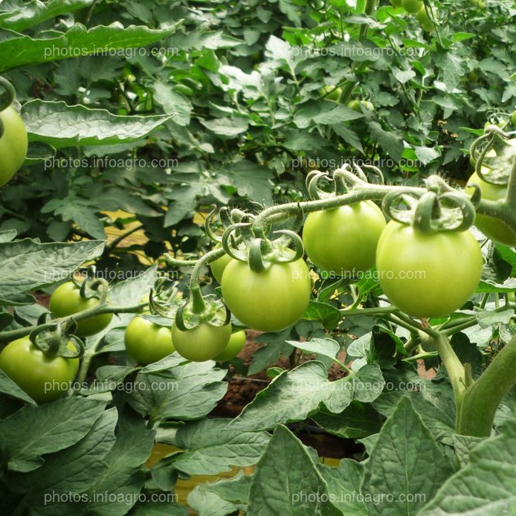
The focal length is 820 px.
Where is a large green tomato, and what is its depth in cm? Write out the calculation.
Pixel: (427, 269)
Edges: (376, 259), (479, 277)
Apparent span = √((479 − 376)² + (277 − 259)²) = 105 px
True span ≈ 5.5 cm
Distance from the camera = focal length × true span / apparent span = 820 × 5.5 / 105 = 43.0 cm
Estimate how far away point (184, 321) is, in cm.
57.4
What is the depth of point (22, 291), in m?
0.59
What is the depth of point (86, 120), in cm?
60.0
